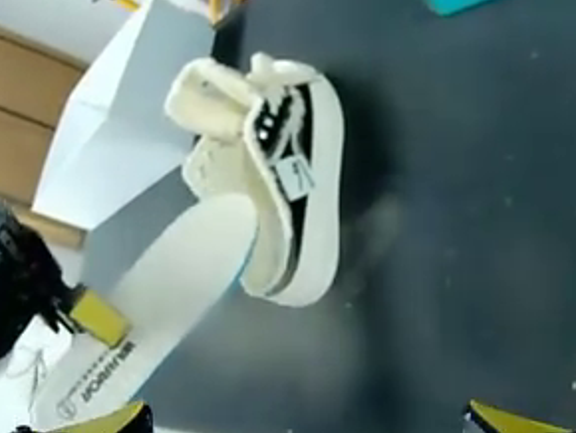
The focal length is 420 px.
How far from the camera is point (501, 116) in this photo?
0.28 metres

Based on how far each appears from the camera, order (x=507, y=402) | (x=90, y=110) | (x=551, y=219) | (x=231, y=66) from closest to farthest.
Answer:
1. (x=507, y=402)
2. (x=551, y=219)
3. (x=231, y=66)
4. (x=90, y=110)

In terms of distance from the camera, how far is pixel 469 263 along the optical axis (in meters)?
0.27

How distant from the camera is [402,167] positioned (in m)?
0.33

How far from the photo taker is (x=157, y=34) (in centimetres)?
60.7

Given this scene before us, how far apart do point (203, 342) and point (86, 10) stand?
205.7 centimetres

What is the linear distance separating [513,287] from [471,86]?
0.17 meters

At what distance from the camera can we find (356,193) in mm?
356

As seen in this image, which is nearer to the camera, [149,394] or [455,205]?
[455,205]

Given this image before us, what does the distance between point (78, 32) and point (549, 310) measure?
2.16m

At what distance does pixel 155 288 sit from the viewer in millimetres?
288

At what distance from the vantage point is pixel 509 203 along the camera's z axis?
0.847ft

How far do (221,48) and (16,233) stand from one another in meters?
0.50

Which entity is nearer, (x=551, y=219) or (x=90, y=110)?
(x=551, y=219)

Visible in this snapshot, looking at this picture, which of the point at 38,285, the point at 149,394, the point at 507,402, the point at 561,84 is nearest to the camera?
the point at 507,402

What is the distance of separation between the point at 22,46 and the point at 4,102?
0.30 metres

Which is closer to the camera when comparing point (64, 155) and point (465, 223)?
point (465, 223)

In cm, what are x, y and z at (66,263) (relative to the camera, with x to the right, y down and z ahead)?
(-86.4, 15.9, 147.0)

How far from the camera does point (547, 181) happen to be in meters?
0.24

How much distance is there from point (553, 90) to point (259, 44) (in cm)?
42.9

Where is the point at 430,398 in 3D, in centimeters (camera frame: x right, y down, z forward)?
(9.4, 11.9, 24.9)

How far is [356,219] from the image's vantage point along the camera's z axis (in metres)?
0.35

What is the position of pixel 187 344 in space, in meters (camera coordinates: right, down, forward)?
(-0.116, 0.143, 0.454)
